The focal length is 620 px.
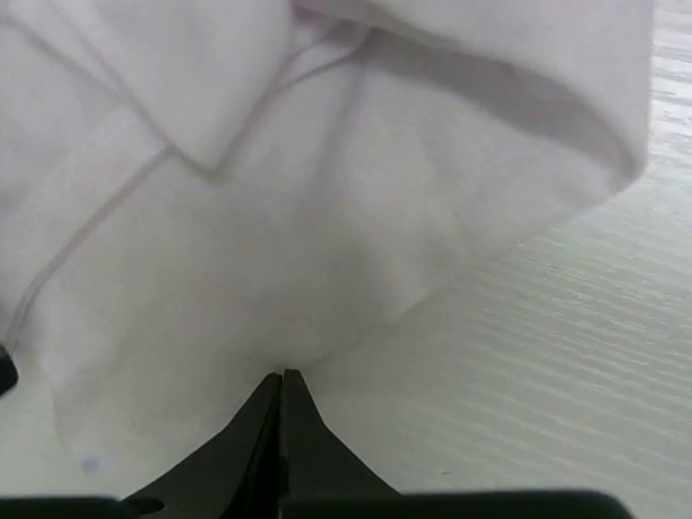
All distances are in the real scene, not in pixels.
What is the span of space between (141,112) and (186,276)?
0.041 meters

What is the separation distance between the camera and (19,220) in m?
0.157

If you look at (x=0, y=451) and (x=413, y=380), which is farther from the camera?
(x=0, y=451)

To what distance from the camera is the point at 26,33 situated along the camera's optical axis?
153 millimetres

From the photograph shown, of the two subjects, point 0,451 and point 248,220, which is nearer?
point 248,220

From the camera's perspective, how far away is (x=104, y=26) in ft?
0.476

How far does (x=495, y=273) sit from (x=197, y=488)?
8.5cm

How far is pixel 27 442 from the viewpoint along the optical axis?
16.8cm

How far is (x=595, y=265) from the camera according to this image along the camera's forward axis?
13.5cm

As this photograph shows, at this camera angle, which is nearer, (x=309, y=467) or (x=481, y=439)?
(x=309, y=467)

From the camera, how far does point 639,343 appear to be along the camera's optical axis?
0.135 metres

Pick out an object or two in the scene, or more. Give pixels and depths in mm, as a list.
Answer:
- white garment (380, 190): 143 mm

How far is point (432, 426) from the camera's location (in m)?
0.145

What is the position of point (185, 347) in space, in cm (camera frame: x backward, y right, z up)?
(-15.5, -4.1, -2.3)

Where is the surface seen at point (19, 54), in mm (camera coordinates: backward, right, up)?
(-155, -83, 52)

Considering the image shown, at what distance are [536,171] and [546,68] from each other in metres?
0.021

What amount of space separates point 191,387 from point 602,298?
0.328 feet

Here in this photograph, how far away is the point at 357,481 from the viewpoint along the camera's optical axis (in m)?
0.081
